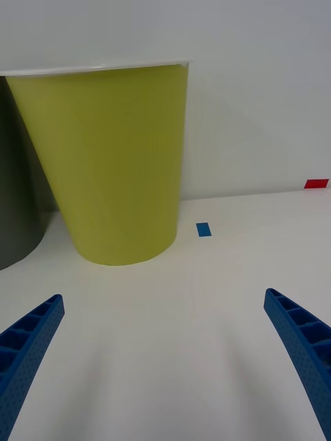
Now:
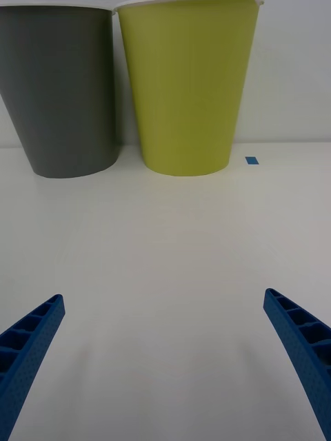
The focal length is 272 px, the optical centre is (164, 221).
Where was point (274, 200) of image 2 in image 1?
[227, 304]
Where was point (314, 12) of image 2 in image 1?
[257, 60]
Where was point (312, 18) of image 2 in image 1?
[255, 67]
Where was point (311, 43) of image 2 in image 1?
[258, 92]
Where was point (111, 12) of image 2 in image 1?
[2, 75]
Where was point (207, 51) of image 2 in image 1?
[122, 129]
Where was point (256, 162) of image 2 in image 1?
[209, 233]
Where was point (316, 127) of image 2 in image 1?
[274, 177]
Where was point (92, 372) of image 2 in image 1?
out of view
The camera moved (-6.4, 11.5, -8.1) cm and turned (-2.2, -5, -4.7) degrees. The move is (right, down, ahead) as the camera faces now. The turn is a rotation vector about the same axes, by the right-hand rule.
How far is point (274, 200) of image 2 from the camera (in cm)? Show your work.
Same point in image 1: (227, 304)
Lens distortion: small
With the camera's turn undone = (227, 304) rotated by (2.2, 5, 4.7) degrees = (245, 300)
Parallax in y = 300 - 200 = 100 px
Pixels from centre = 300 - 221 = 79 px
Depth = (focal length * move down - pixels from centre * move ahead) / parallax = (272 * 11.5 - 79 * (-8.1)) / 100 = (3128 - (-639.9)) / 100 = 3767.9 / 100 = 37.7 cm
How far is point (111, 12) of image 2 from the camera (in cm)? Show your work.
Same point in image 1: (2, 75)
Lens distortion: small
With the camera's turn undone = (2, 75) rotated by (2.2, 5, 4.7) degrees = (42, 57)
Parallax in x = 42 - 111 = -69 px
Pixels from centre = 42 - 164 = -122 px
Depth = (focal length * move right - pixels from centre * move ahead) / parallax = (272 * (-6.4) - (-122) * (-8.1)) / (-69) = (-1740.8 - 988.2) / (-69) = -2729 / (-69) = 39.6 cm
